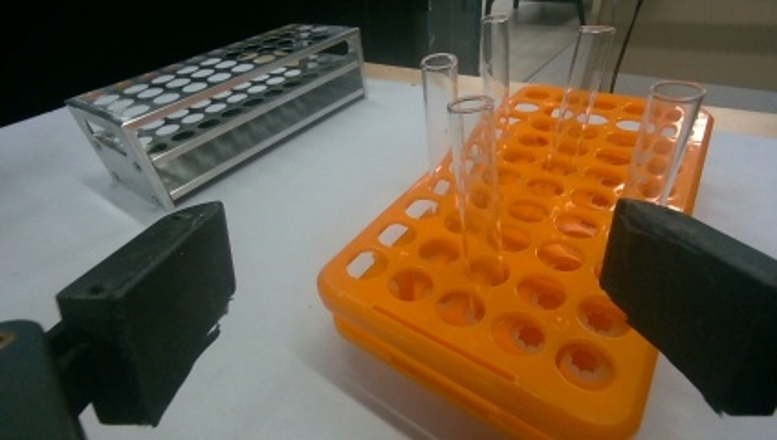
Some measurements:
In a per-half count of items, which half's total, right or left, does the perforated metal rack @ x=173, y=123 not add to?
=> right
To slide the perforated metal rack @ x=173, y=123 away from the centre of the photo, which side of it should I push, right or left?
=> right
